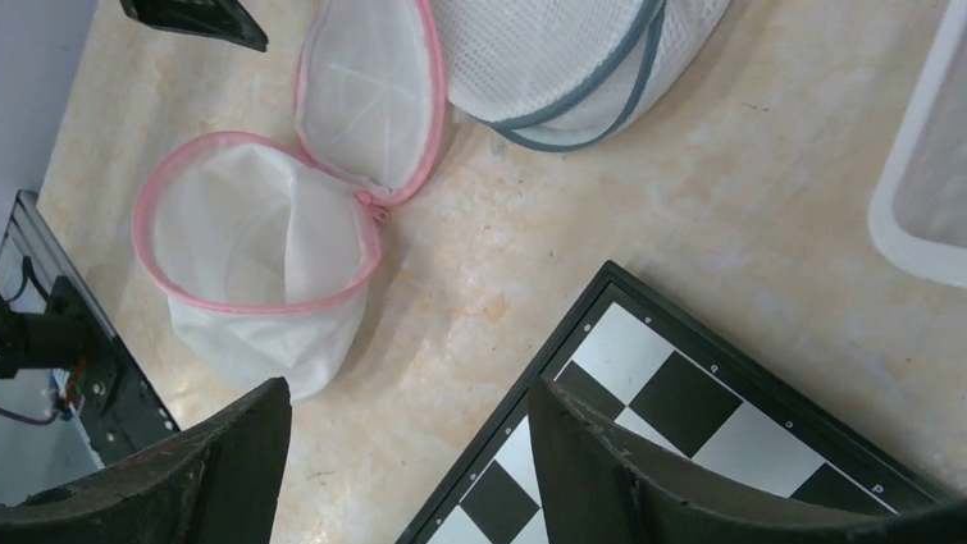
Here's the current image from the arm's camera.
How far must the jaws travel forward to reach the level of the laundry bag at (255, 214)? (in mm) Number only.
240
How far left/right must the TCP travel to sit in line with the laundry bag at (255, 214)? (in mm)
left: 121
